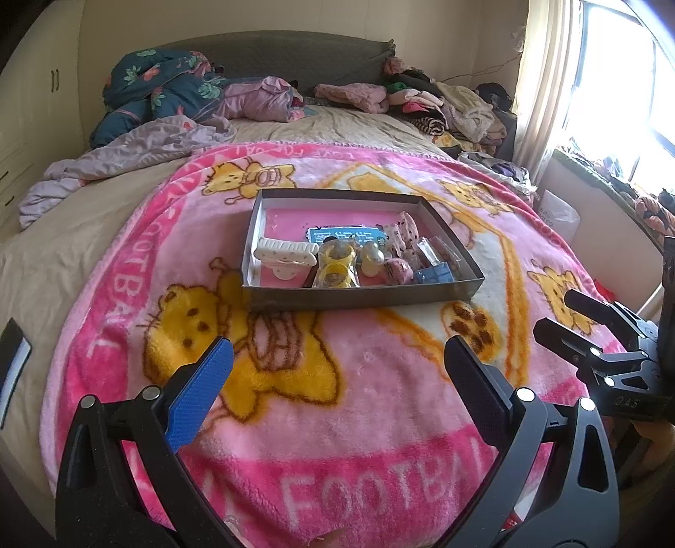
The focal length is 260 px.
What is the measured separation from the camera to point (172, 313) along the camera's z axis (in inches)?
9.97

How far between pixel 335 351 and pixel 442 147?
1.705 m

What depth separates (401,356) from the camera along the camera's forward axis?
253 mm

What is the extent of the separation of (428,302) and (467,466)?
0.670ft

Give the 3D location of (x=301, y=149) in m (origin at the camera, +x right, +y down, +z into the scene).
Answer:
(-0.101, -0.341, 0.680)

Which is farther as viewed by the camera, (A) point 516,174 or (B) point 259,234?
(A) point 516,174

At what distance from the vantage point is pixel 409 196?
1.513 feet

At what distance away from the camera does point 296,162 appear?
0.602m

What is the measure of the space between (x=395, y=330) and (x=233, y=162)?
525 mm

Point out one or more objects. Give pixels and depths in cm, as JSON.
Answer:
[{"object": "shallow grey box", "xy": [358, 295], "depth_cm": 27.5}, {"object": "pink cartoon blanket", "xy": [371, 404], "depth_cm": 21.7}]

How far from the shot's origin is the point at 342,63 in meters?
1.509

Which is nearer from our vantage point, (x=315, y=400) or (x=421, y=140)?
(x=315, y=400)

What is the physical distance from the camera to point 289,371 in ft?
0.748

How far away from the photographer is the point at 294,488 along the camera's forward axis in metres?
0.152

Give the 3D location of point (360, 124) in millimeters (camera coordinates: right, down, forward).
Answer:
(120, -722, 1152)

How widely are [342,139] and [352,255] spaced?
738 mm

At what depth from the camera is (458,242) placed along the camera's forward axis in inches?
14.52

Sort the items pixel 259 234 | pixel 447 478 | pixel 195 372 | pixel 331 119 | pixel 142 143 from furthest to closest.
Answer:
1. pixel 331 119
2. pixel 142 143
3. pixel 259 234
4. pixel 447 478
5. pixel 195 372
